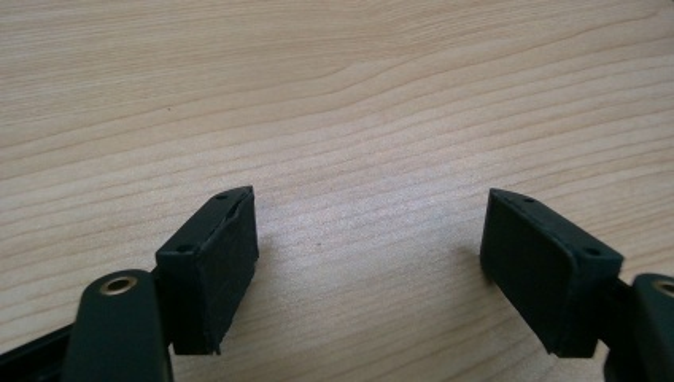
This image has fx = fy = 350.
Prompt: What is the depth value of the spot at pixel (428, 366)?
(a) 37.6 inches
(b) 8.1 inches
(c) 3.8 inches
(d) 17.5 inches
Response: c

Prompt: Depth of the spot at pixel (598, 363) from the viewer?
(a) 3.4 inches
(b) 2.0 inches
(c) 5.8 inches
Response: a

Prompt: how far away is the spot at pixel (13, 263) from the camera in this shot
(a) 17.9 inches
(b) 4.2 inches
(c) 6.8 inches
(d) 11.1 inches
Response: b

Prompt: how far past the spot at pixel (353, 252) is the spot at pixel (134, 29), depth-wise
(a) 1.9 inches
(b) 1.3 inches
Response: a

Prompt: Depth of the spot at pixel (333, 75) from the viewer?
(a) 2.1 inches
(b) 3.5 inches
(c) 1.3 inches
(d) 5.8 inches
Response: d

